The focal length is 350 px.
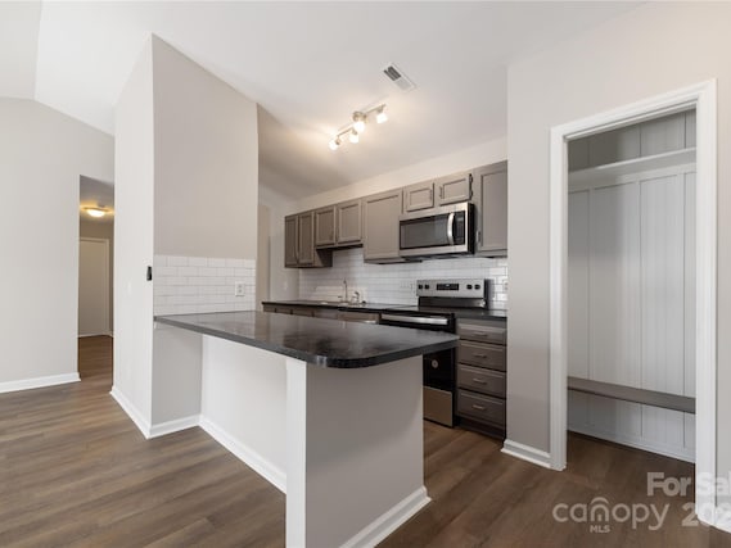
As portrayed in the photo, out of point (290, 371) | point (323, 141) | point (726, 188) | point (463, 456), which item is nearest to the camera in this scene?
point (290, 371)

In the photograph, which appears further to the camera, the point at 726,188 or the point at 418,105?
the point at 418,105

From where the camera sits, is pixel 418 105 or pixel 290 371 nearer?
pixel 290 371

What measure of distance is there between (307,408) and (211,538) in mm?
804

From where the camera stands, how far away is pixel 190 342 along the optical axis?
2.65 metres

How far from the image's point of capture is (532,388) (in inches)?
85.4

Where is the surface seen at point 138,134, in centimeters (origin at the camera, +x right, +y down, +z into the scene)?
(-179, -110, 275)

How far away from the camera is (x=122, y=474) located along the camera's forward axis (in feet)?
6.44

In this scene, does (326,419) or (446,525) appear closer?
(326,419)

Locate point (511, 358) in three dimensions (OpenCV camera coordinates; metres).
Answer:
(0.96, 0.55, 2.27)

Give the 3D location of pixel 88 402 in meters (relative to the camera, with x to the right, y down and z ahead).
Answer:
(-2.48, 1.15, 3.14)

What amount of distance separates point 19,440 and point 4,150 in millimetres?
2887

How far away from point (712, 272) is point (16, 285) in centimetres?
550

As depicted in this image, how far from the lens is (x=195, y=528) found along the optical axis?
1.54 meters

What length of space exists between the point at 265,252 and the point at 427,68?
3.59m

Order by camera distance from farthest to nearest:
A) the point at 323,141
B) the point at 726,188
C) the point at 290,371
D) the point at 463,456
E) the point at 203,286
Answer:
the point at 323,141 > the point at 203,286 > the point at 463,456 > the point at 726,188 > the point at 290,371

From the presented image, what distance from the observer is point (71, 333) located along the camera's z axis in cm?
385

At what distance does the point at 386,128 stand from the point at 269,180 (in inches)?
90.4

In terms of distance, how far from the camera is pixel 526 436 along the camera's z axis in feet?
7.17

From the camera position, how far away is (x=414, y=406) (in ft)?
5.53

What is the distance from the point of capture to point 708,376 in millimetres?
1593

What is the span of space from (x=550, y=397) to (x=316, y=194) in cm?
396

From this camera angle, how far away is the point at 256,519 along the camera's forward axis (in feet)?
5.26
